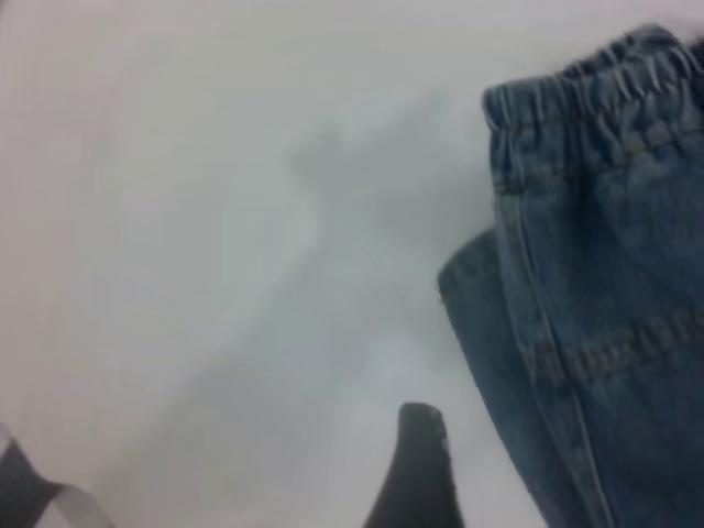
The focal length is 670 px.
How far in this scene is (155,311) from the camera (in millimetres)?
436

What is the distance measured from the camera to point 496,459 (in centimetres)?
31.4

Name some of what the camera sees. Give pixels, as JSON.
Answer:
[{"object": "pants", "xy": [594, 330]}]

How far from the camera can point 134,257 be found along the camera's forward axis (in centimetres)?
45.2

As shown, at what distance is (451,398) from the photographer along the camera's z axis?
0.329 metres
